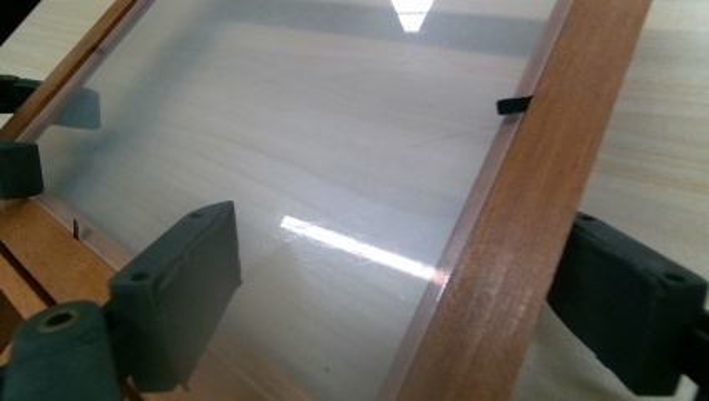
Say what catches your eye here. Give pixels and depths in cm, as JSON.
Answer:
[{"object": "pane", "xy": [318, 151], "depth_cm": 17.2}]

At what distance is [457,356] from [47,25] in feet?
1.568

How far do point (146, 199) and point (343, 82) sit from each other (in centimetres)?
12.5

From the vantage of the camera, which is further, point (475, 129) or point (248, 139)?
point (248, 139)

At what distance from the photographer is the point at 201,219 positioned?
0.087 m

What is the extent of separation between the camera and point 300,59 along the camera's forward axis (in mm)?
204

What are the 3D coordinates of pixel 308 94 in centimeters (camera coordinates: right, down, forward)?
(-2.4, -5.5, 19.0)

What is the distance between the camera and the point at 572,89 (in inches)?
3.27

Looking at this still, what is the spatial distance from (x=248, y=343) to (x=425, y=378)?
3.66 inches

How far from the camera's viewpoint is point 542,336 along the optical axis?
0.365 ft

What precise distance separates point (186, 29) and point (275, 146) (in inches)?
5.86

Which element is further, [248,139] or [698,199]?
[248,139]

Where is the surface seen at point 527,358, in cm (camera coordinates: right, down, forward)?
(5.3, 4.8, 11.0)

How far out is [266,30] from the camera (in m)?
0.226

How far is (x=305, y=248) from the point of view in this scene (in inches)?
6.03

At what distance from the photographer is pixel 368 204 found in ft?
0.496

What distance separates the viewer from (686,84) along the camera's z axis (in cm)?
12.7

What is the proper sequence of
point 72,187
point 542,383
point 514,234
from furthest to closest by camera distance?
point 72,187
point 542,383
point 514,234
